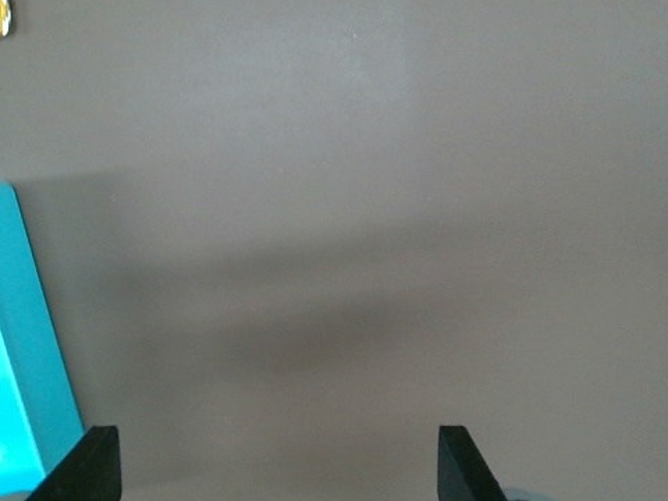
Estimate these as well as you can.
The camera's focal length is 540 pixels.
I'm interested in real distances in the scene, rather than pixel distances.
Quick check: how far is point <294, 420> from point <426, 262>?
22.1 centimeters

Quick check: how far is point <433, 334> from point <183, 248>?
27.5 centimeters

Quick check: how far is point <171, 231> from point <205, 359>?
13.9 centimeters

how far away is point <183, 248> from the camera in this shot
54.0 centimeters

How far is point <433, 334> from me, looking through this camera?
57.6 centimeters

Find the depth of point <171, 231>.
53.6 centimeters

